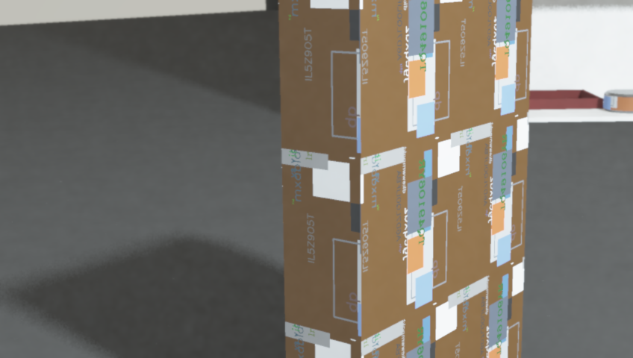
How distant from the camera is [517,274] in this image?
69.2 cm

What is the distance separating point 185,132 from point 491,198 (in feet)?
3.75

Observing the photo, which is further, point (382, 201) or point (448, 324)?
point (448, 324)

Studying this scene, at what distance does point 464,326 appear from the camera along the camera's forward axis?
0.64 meters

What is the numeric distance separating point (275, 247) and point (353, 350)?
0.48m

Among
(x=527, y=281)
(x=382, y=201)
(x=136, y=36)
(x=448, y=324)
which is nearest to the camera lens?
(x=382, y=201)

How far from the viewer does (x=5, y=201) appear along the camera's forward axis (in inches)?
49.07

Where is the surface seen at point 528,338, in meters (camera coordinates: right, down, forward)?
(0.162, 0.123, 0.776)

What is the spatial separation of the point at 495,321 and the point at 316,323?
0.16 meters

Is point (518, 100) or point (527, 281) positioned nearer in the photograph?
point (518, 100)

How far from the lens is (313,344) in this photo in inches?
22.35

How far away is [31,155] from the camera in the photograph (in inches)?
60.80

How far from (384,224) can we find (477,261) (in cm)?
11.7

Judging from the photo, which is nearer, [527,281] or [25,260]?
[527,281]

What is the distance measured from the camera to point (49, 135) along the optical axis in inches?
67.82

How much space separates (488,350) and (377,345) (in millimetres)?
139

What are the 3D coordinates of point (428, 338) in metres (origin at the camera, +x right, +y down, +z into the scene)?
(0.067, 0.096, 0.604)

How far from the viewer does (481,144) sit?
628 mm

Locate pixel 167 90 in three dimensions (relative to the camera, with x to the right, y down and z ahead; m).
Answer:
(-0.338, -0.201, 2.300)

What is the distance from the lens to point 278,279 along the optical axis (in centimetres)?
92.9

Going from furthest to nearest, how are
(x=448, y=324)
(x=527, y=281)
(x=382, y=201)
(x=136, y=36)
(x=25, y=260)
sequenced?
1. (x=136, y=36)
2. (x=25, y=260)
3. (x=527, y=281)
4. (x=448, y=324)
5. (x=382, y=201)

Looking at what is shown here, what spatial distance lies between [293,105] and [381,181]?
0.06 meters

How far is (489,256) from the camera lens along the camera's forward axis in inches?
25.79
